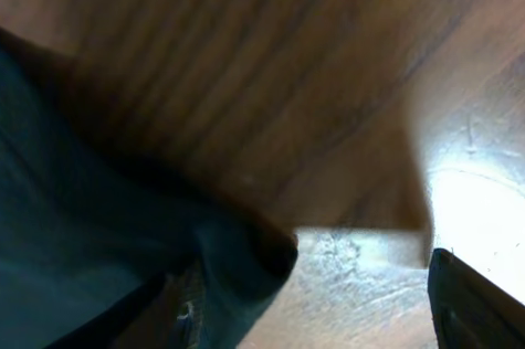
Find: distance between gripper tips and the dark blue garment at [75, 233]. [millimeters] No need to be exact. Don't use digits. Sixty-five millimetres.
